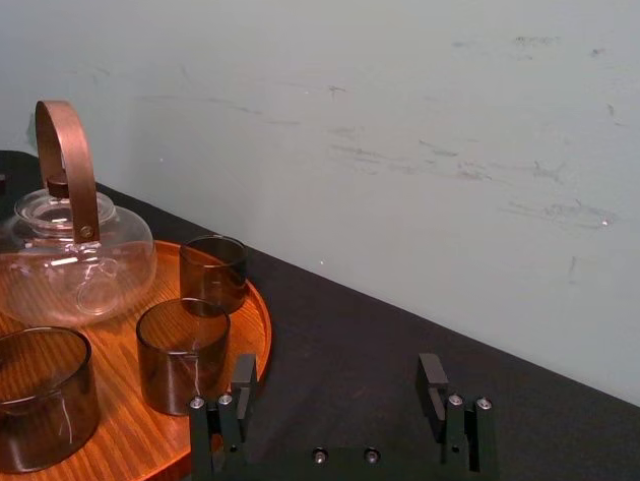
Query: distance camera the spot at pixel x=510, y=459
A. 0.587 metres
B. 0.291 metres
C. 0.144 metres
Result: B. 0.291 metres
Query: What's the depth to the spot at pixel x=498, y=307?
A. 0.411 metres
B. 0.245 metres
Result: A. 0.411 metres
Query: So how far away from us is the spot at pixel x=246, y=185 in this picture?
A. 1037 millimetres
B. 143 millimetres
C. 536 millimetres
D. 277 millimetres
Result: C. 536 millimetres
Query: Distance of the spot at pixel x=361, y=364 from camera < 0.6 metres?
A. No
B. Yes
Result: B. Yes
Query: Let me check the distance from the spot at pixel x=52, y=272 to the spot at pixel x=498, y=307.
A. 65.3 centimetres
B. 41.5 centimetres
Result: B. 41.5 centimetres
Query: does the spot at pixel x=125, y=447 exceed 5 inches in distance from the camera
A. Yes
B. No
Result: A. Yes
